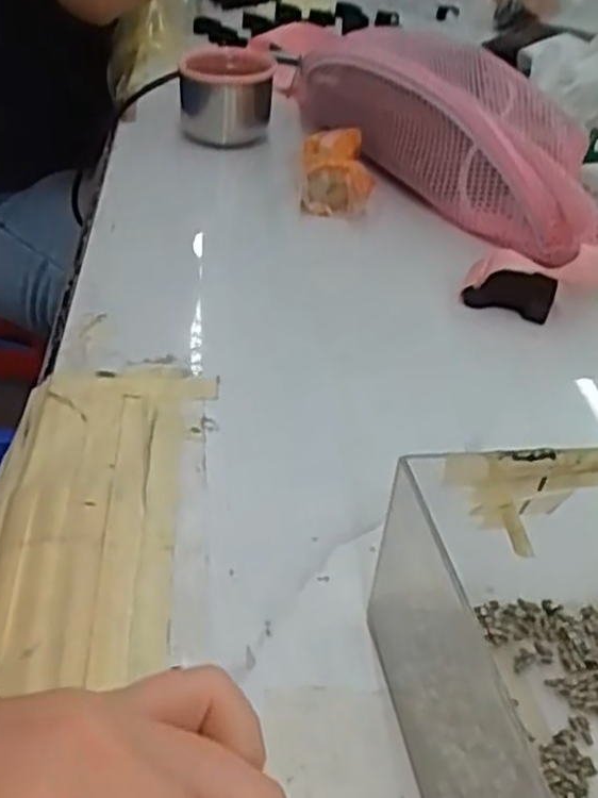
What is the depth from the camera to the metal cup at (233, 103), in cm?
58.9
